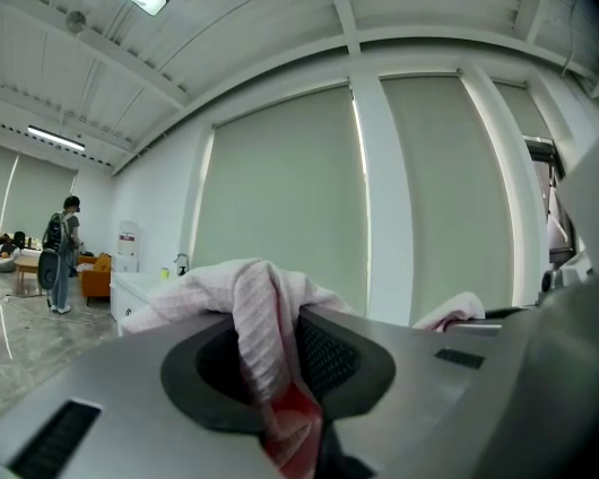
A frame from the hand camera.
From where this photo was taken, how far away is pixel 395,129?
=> Roughly 89.2 centimetres from the viewpoint.
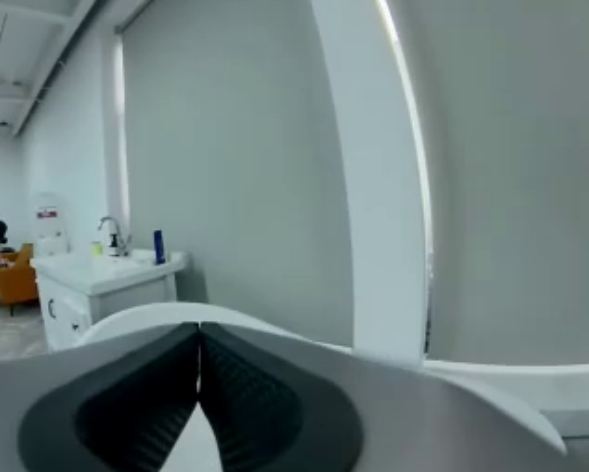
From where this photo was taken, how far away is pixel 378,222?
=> Roughly 87.5 centimetres from the viewpoint.
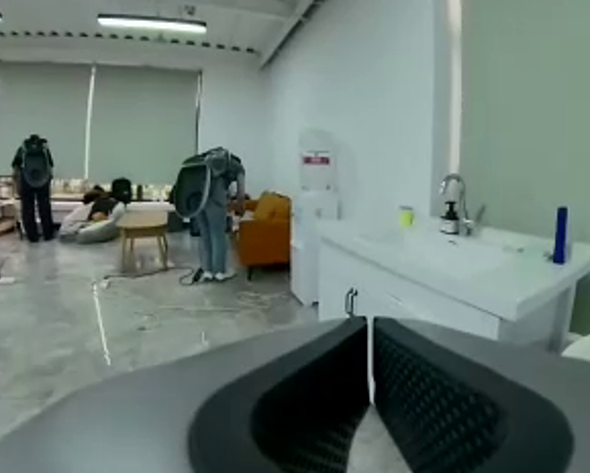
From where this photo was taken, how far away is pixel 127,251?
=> Roughly 367.1 centimetres from the viewpoint.
